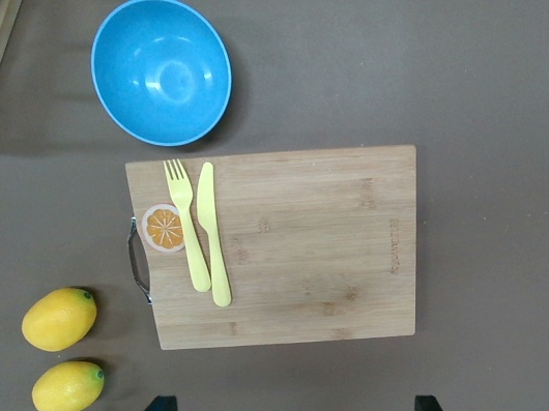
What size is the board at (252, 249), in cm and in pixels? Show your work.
Real span: about 34.8 cm
Endpoints: (130, 256), (415, 240)
Apparent span = sqrt((415 - 130)^2 + (256 - 240)^2) = 285 px
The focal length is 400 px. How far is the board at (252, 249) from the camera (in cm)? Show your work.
Distance = focal length * real span / apparent span = 400 * 34.8 / 285 = 48.8 cm
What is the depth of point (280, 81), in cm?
44.1
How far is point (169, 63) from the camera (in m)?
0.420
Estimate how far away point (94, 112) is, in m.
0.446
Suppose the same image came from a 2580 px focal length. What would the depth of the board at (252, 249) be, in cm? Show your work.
Distance = focal length * real span / apparent span = 2580 * 34.8 / 285 = 315.0 cm
